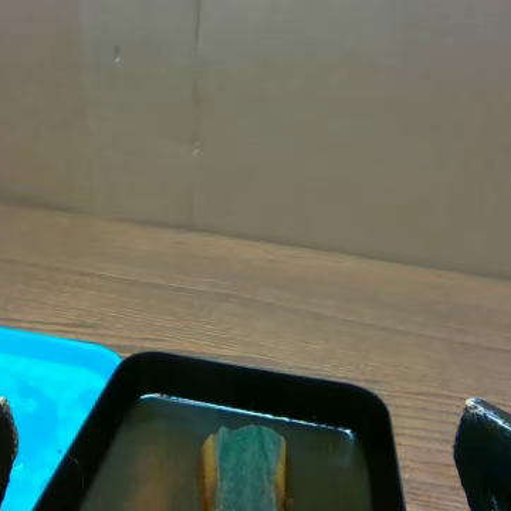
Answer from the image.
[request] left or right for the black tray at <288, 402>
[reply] right
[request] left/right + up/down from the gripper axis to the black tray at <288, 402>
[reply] 1.5 inches right, then 6.5 inches down
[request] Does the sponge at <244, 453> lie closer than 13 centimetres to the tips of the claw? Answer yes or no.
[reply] no
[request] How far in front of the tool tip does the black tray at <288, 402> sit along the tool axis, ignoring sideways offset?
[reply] about 7.4 inches
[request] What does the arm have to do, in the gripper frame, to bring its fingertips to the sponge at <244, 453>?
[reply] 0.2 inches right, then 5.9 inches down, then 5.0 inches forward
